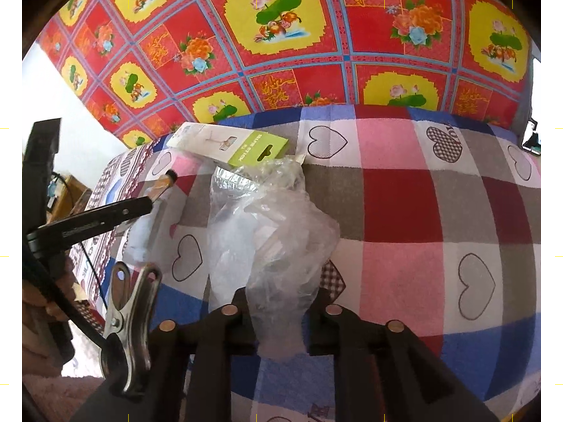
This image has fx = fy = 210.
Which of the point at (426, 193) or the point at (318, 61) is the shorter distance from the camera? point at (426, 193)
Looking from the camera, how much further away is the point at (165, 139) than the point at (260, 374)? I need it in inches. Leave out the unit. 9.7
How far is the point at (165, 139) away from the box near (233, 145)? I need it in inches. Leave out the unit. 10.6
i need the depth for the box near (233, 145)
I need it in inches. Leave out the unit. 8.5
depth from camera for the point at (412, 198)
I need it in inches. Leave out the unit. 6.4
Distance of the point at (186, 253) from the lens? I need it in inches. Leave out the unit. 8.5
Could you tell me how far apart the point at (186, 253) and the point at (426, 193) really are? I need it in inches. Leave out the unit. 10.3
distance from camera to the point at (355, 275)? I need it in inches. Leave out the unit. 5.9
